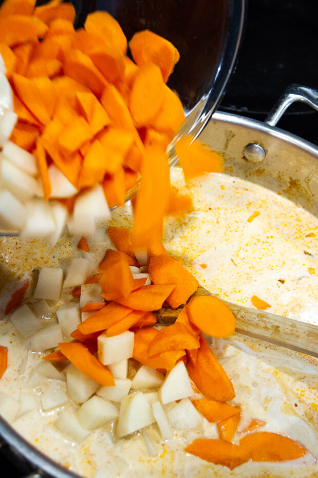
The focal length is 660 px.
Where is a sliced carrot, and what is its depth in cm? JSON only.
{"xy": [210, 374], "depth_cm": 38.5}
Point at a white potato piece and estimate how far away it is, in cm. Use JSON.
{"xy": [134, 414], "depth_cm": 36.4}
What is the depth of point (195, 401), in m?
0.383
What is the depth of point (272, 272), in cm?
46.3
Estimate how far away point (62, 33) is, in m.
0.352
